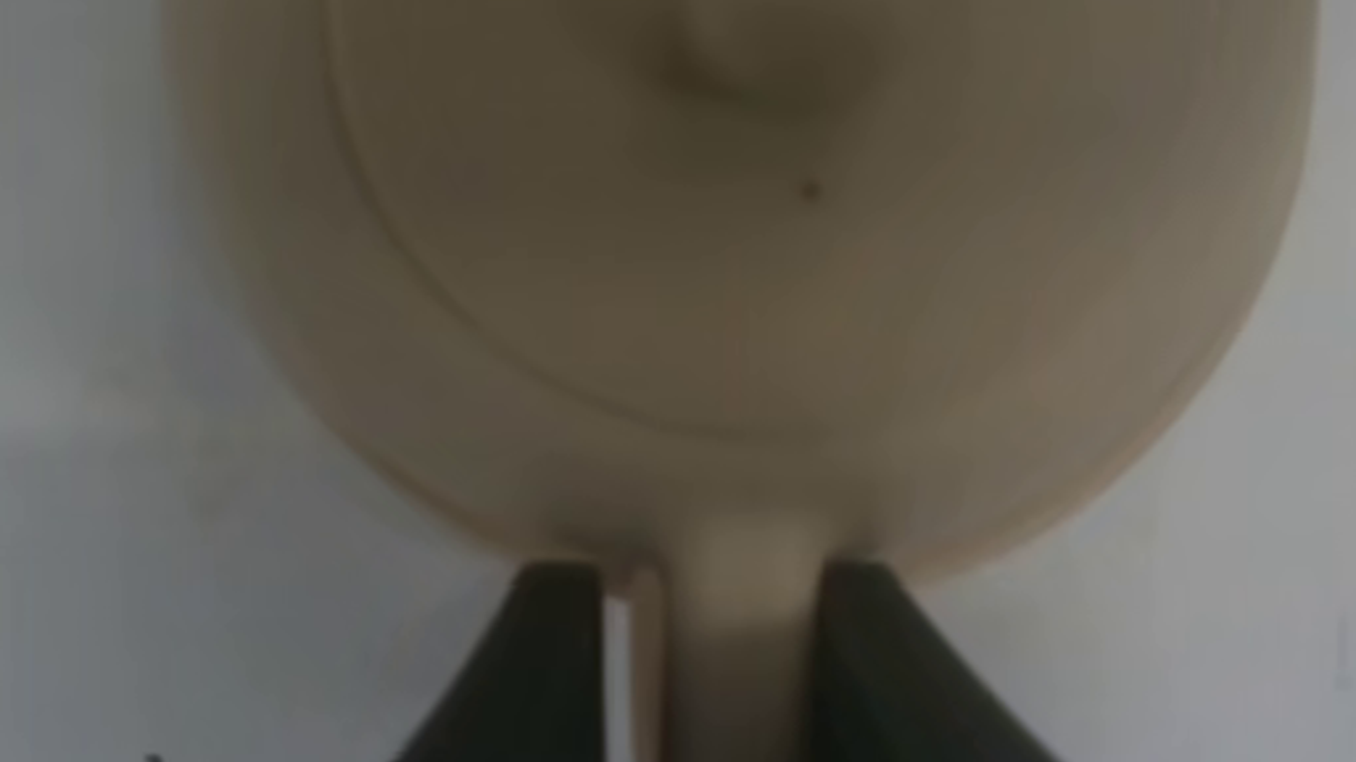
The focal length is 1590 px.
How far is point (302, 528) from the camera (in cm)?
16.4
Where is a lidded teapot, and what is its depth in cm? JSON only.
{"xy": [734, 72], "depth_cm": 15.0}
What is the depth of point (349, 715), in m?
0.164
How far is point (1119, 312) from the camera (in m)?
0.157
